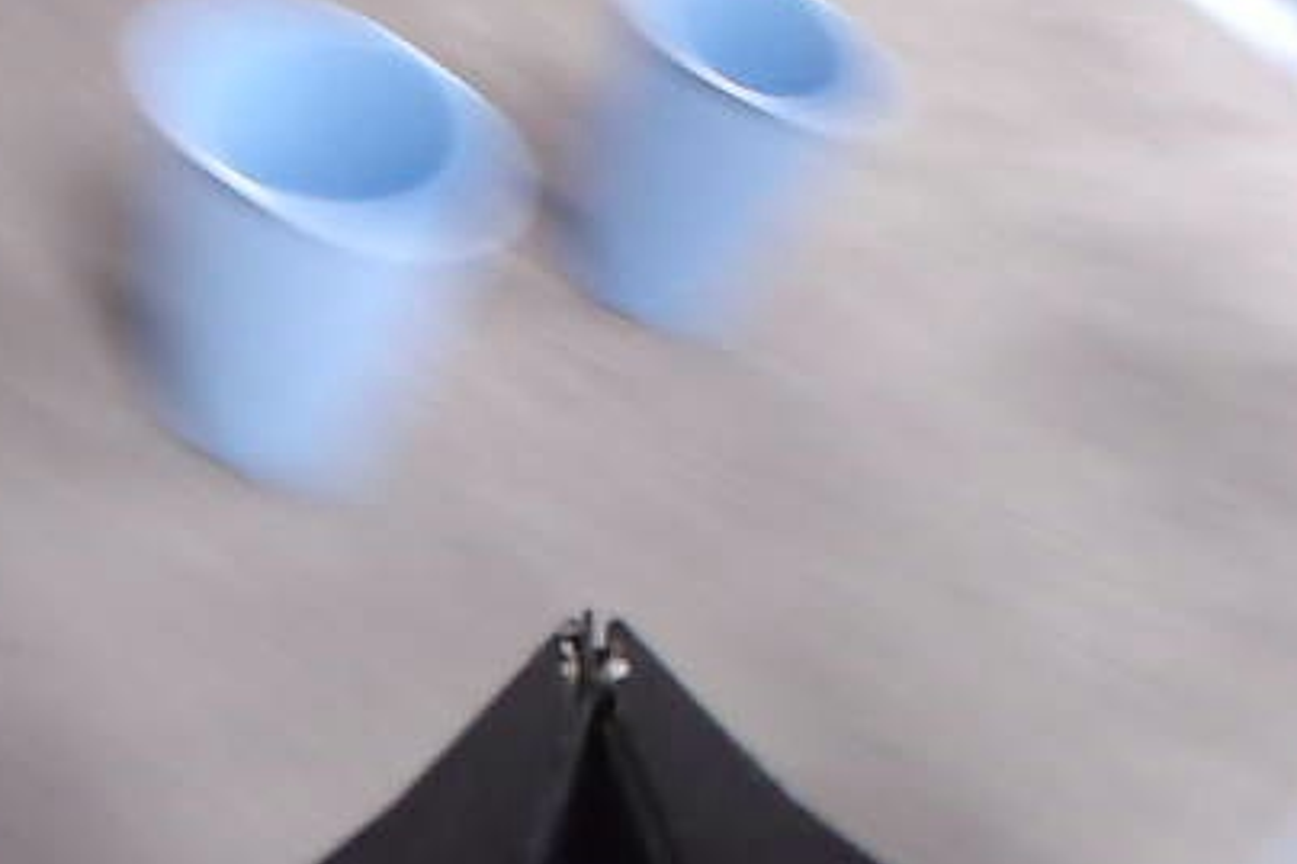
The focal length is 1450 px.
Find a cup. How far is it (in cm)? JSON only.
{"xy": [329, 184], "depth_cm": 40.9}
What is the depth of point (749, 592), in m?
0.444
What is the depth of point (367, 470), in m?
0.425
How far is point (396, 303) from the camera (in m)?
0.358
